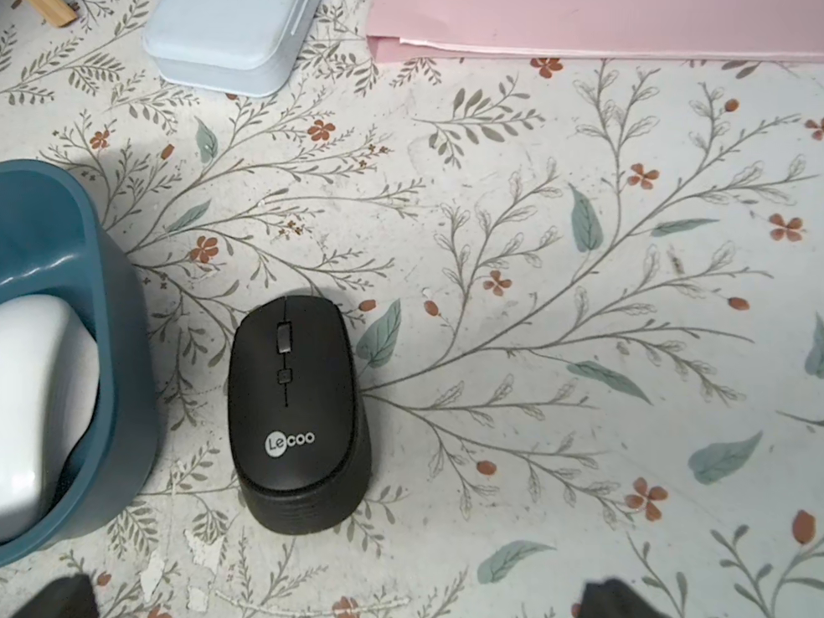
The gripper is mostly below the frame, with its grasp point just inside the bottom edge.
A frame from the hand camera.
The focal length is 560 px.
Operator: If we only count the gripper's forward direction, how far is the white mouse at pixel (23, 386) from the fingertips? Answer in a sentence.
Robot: Only counting the approach direction, the white mouse at pixel (23, 386) is forward of the fingertip plane by 0.148 m.
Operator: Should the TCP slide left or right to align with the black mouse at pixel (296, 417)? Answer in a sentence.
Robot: To grasp the black mouse at pixel (296, 417), the jaws have to slide left.
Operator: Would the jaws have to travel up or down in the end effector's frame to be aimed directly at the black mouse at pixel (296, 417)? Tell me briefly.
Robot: Move the gripper down.
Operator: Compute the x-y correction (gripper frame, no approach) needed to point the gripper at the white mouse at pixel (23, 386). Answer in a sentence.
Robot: It's 0.147 m left and 0.065 m down in the gripper's frame.
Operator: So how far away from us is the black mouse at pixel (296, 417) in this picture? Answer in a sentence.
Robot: In this image, the depth of the black mouse at pixel (296, 417) is roughly 0.233 m.
